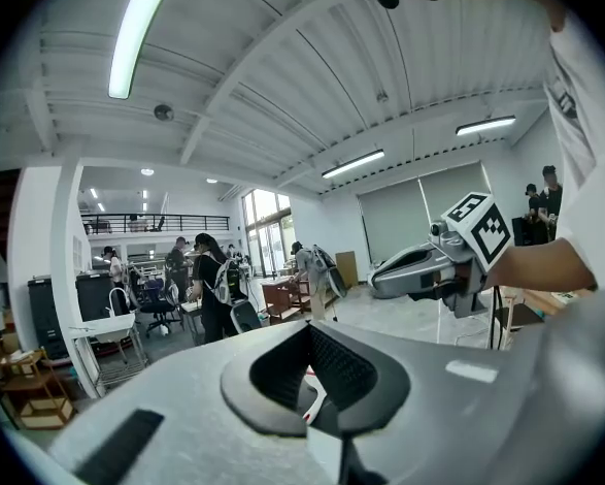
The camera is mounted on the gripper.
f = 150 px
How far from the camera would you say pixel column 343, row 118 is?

1.793 m

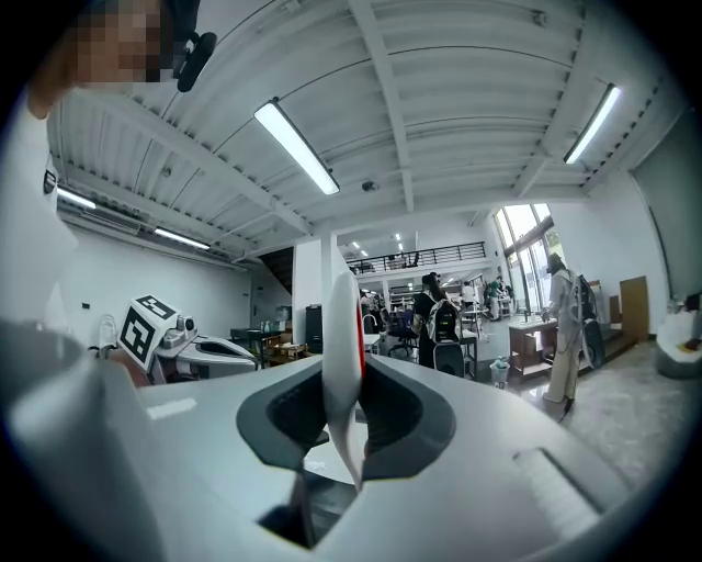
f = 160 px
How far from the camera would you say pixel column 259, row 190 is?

2.006 m

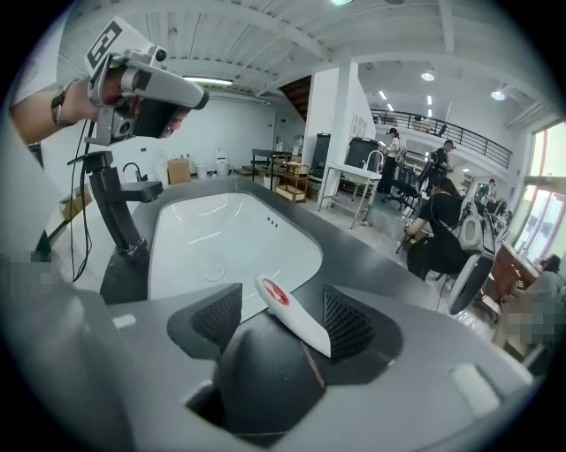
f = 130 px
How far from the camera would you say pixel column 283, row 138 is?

5.042 m

